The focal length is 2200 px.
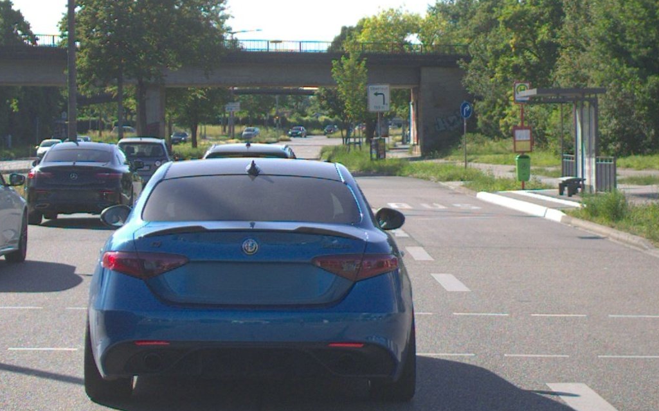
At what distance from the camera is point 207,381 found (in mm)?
11455

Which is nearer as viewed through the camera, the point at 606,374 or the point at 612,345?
the point at 606,374

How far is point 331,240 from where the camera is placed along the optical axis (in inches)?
457

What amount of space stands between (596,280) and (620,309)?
430 cm

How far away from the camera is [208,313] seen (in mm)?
11430

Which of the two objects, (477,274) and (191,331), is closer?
(191,331)

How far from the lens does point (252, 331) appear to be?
37.3 ft

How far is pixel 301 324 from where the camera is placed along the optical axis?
11.4 metres

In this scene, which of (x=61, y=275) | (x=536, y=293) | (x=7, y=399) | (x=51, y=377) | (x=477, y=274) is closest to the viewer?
(x=7, y=399)

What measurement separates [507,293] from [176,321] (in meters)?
11.8

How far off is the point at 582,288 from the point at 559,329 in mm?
5351

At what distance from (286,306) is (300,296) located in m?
0.11

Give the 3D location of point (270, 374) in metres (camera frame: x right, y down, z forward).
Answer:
(-0.30, 0.87, 11.38)

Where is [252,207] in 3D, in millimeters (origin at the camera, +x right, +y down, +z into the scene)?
(-416, 9, 11856)

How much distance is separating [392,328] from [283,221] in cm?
88

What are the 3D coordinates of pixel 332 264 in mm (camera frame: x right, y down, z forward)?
(17, 303, 11470)

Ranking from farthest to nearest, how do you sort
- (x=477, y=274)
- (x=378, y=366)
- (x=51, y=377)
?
(x=477, y=274) > (x=51, y=377) > (x=378, y=366)

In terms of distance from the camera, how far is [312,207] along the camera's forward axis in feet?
39.4

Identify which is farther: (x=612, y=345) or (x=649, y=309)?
(x=649, y=309)

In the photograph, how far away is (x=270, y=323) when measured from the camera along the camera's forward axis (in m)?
11.4

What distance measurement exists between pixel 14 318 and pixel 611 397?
6910 millimetres

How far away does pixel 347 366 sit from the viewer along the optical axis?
11.4 metres

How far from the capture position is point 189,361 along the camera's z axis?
446 inches
